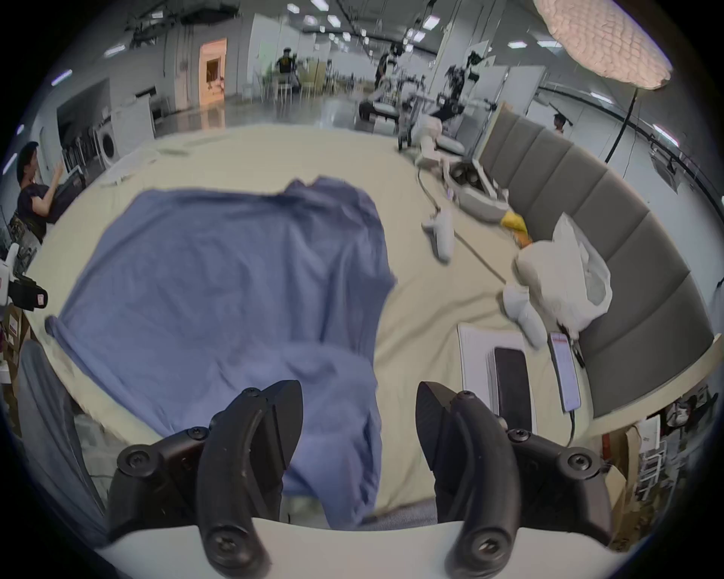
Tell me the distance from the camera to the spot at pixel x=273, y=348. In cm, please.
~21.9 centimeters
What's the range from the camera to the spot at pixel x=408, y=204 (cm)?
~46.2 centimeters
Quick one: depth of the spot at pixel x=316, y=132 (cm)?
~70.2 centimeters
